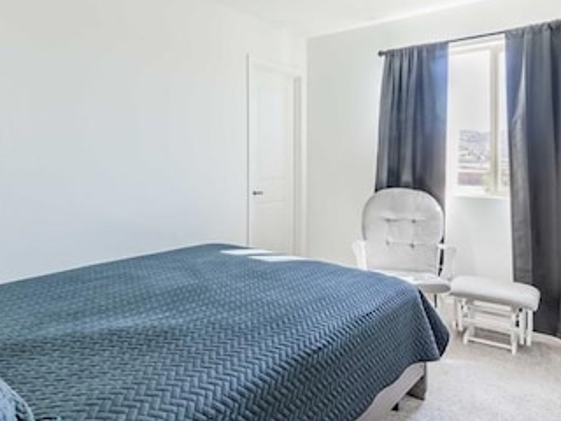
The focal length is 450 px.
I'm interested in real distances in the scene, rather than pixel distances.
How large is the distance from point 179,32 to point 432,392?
2.91 meters

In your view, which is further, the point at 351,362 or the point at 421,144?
the point at 421,144

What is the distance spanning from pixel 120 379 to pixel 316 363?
25.2 inches

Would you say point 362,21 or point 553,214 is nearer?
point 553,214

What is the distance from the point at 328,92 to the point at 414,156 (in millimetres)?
1181

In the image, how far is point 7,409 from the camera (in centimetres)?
105

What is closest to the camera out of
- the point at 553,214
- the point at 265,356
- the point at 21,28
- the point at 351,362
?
the point at 265,356

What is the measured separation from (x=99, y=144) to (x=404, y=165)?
2.47 m

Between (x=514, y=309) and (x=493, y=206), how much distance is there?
885 millimetres

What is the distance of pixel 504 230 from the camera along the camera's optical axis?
11.6 ft

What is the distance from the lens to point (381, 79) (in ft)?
13.2

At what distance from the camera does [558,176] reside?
310cm

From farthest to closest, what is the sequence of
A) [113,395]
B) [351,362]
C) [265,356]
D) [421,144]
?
1. [421,144]
2. [351,362]
3. [265,356]
4. [113,395]

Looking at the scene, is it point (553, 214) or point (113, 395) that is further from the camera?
point (553, 214)

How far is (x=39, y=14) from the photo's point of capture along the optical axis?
246cm

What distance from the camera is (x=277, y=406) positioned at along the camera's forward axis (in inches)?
56.7

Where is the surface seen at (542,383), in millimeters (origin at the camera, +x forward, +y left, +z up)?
(2738, -1521, -973)

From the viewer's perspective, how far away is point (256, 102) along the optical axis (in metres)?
4.17

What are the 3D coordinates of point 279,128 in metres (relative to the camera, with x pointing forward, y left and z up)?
(4.49, 0.00, 0.85)

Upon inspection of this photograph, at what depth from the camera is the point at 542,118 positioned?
10.2ft

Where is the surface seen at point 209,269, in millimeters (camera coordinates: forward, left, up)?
(2556, 389, -304)

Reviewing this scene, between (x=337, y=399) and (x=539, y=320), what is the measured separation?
2.29 metres

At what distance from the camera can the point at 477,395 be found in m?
2.61
